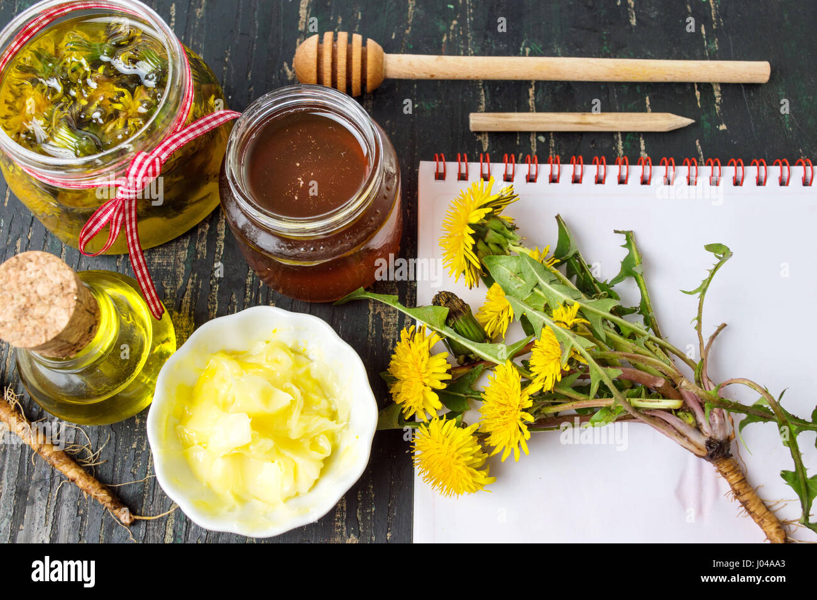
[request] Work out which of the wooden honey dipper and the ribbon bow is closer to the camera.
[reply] The ribbon bow, it seems.
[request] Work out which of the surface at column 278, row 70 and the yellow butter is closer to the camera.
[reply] The yellow butter, it seems.
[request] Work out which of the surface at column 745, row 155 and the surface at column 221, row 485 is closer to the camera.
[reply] The surface at column 221, row 485, it seems.
